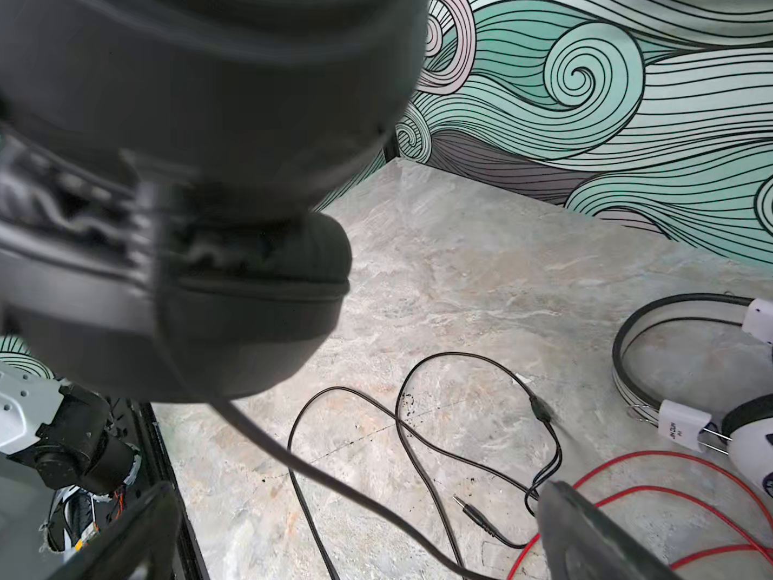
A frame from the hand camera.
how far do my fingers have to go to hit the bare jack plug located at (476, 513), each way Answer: 121 mm right, 261 mm down, 172 mm forward
